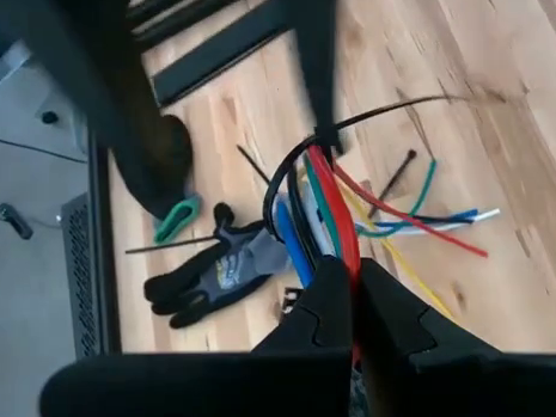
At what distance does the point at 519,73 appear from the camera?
0.365 metres

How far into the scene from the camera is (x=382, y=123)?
0.420 metres

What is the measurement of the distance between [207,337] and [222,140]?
0.801ft

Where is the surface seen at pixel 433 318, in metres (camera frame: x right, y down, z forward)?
(0.028, 0.020, 0.068)

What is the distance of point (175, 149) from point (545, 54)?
0.443m

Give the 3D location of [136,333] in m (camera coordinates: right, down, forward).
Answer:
(-0.175, 0.157, 0.503)

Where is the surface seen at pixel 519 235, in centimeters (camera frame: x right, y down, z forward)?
(22.3, 2.5, 33.4)

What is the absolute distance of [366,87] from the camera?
438 mm

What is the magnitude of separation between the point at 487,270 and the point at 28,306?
6.880ft

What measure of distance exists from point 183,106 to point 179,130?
0.041 meters

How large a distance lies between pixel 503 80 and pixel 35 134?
7.686 ft

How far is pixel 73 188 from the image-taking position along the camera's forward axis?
195.7 cm

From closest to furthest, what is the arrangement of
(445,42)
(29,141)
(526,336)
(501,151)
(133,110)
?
(133,110), (526,336), (501,151), (445,42), (29,141)

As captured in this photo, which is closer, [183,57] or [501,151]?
[501,151]

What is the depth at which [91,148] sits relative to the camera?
0.599 m

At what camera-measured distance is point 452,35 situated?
1.329 feet

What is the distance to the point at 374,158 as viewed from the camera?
41.4cm

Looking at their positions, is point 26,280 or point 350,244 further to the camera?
point 26,280

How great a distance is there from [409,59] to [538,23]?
13.2 centimetres

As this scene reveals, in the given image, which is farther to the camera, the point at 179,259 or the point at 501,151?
the point at 179,259

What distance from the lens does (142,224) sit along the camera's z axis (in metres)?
0.540

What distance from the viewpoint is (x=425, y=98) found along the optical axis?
15.90 inches

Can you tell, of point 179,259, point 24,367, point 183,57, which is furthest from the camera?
point 24,367
